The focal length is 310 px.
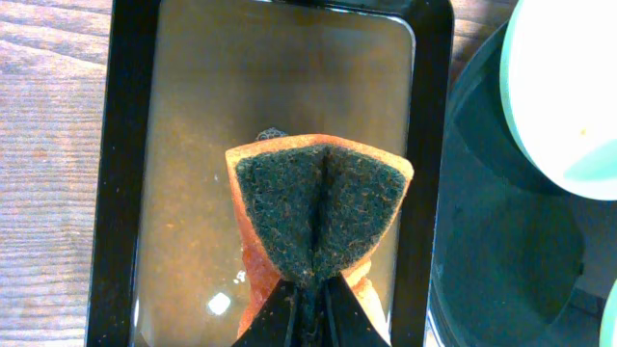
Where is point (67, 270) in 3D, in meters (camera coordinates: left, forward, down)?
(0.156, 0.199, 0.062)

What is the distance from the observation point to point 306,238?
0.272 ft

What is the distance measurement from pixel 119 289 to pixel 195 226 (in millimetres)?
55

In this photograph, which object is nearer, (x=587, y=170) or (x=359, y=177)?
(x=359, y=177)

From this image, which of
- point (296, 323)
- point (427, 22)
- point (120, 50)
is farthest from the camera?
point (427, 22)

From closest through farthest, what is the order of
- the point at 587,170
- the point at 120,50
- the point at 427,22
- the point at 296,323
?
the point at 296,323, the point at 120,50, the point at 427,22, the point at 587,170

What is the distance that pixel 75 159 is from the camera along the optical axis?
198 mm

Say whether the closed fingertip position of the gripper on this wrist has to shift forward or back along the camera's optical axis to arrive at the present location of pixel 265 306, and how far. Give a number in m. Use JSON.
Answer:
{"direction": "back", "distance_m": 0.026}

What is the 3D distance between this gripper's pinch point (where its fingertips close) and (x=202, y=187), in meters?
0.133

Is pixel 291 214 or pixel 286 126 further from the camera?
pixel 286 126

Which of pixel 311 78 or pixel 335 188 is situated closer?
pixel 335 188

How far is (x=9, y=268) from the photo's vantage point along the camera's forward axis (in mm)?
195

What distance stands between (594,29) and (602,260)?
17.0cm

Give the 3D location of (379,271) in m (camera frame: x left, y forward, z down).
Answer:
(-0.048, 0.219, 0.068)

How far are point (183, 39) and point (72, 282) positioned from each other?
173 millimetres

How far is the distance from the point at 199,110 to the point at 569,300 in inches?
11.94

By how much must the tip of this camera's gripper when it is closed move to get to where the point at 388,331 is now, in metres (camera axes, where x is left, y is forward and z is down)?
(-0.056, 0.123, 0.076)

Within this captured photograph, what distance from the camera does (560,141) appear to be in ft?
0.721

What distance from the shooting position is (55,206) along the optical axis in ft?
0.647

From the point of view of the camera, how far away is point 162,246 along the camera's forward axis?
203mm

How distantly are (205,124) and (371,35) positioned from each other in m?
0.128

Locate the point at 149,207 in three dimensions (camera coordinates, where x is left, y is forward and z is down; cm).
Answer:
(10.4, 20.1, 2.1)

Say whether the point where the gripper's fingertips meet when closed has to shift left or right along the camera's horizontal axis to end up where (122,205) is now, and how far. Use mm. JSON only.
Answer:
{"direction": "left", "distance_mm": 108}

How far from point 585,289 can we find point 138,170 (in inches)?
13.06

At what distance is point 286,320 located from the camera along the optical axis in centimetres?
6.3

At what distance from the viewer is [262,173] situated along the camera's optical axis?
0.266 ft

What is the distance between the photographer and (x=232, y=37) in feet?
0.673
